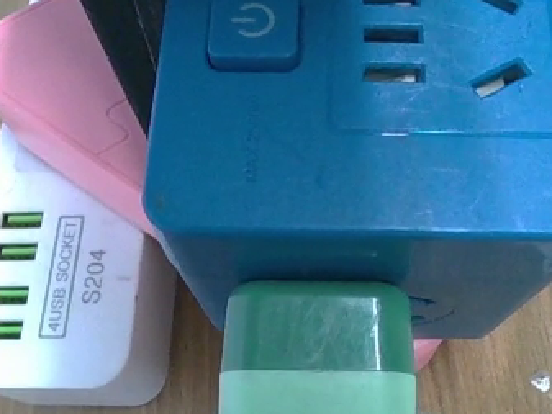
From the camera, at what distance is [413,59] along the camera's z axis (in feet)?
0.277

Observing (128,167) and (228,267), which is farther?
(128,167)

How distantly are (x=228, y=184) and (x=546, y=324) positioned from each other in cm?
10.1

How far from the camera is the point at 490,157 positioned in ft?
0.257

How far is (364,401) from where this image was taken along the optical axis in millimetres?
81

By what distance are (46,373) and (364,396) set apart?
0.356ft

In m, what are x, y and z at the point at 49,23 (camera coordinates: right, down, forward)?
(-0.057, -0.047, 0.168)

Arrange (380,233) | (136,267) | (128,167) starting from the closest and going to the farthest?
(380,233)
(128,167)
(136,267)

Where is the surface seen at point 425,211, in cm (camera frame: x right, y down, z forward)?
(1.8, 0.1, 7.6)

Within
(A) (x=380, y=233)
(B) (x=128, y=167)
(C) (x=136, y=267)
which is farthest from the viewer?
(C) (x=136, y=267)

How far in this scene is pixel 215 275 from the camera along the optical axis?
9.0cm

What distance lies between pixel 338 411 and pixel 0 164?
0.146 m

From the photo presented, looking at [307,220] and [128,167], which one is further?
[128,167]

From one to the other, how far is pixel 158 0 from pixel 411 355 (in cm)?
6.4

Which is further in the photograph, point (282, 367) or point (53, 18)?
point (53, 18)

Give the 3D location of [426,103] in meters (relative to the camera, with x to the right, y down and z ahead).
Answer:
(0.019, -0.013, 0.082)

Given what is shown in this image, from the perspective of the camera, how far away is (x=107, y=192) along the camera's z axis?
0.541 ft

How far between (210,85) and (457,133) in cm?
3.2

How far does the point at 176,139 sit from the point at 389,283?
0.115 ft

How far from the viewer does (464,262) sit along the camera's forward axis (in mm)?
82

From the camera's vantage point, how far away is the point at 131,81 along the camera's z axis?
0.332ft

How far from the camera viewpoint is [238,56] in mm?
85

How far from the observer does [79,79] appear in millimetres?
161
